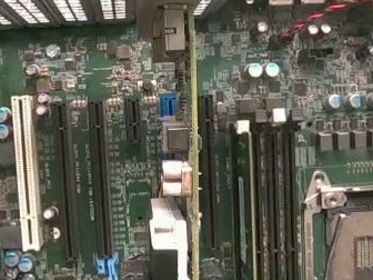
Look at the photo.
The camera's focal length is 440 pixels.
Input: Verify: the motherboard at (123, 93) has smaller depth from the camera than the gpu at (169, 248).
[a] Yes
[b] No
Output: b
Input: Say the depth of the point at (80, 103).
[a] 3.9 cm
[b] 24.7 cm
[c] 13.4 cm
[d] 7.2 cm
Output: b
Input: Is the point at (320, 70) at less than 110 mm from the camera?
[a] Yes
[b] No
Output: b
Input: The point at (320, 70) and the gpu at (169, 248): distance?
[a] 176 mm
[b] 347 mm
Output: a
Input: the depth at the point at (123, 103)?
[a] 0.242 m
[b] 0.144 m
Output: a
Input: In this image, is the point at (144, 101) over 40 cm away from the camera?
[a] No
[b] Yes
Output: a
